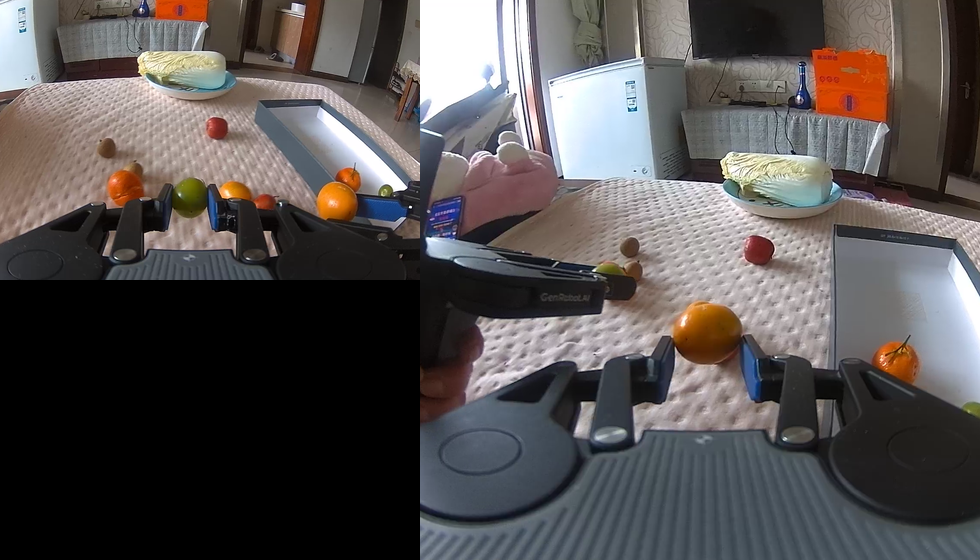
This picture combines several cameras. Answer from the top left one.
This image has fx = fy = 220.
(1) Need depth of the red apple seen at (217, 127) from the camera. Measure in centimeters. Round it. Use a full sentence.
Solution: Measured from the camera, the red apple seen at (217, 127) is 32 cm away.
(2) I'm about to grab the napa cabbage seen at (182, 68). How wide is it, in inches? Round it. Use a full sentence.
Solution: To grasp the napa cabbage seen at (182, 68), the gripper must open about 3 in.
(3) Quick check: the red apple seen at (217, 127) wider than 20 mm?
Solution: Yes
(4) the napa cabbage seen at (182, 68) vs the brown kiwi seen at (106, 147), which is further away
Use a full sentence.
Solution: Of the two, the napa cabbage seen at (182, 68) and the brown kiwi seen at (106, 147), the farther is the napa cabbage.
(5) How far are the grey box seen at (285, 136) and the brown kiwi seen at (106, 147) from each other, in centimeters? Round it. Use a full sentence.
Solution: The grey box seen at (285, 136) and the brown kiwi seen at (106, 147) are 25 cm apart.
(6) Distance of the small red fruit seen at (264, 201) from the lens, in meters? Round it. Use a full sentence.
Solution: The camera is separated from the small red fruit seen at (264, 201) by 0.21 m.
